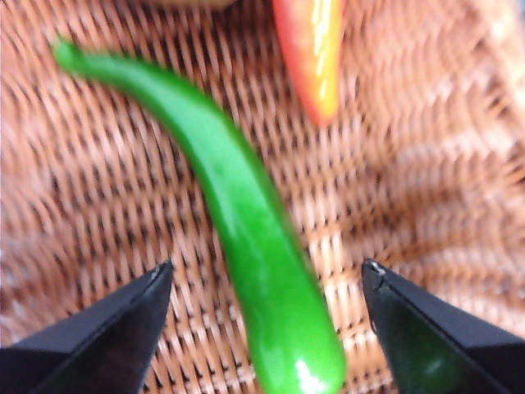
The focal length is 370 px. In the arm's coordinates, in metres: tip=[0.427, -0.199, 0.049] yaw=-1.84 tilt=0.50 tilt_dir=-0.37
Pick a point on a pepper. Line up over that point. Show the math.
Pepper: at (254, 237)
Going straight down, the gripper lands at: (268, 272)
Error right in the image ≈ -0.005 m
Error up in the image ≈ 0.013 m
Image right, in the arm's axes = (cos(yaw), sin(yaw)) = (cos(-1.84), sin(-1.84)) = (-0.266, -0.964)
Image up, in the arm's axes = (-sin(yaw), cos(yaw)) = (0.964, -0.266)
Move = error right * image right + error up * image up = -0.005 * (-0.266, -0.964) + 0.013 * (0.964, -0.266) = (0.014, 0.001) m
Goal = tip + move = (0.427, -0.199) + (0.014, 0.001) = (0.441, -0.198) m
Length of the move = sqrt(0.014^2 + 0.001^2) = 0.014 m
Lined up to begin with (within 0.02 m)? 0.014 < 0.02, so yes
